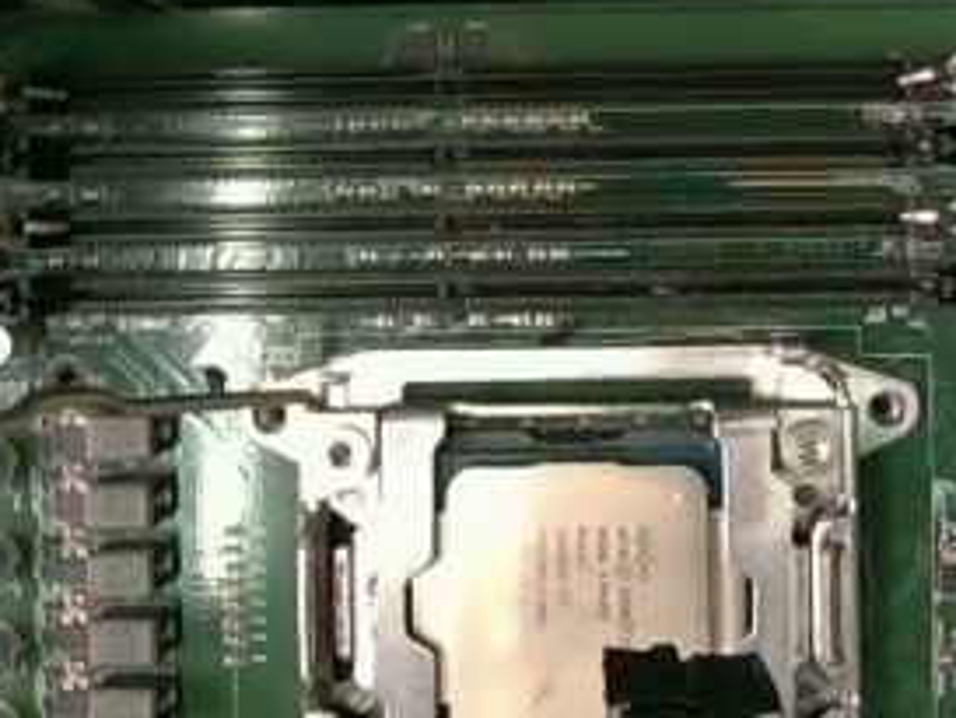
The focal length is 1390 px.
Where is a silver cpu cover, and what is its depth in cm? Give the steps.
Pixel: (520, 509)
Edge pixels: (303, 587), (856, 578)
Apparent size = √((856 - 303)² + (587 - 578)²) = 553 px
Actual size ≈ 8.2 cm
Depth = focal length · actual size / apparent size = 1390 · 8.2 / 553 = 20.6 cm
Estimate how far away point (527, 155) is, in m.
0.21
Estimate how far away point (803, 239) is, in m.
0.21
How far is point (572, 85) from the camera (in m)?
0.21
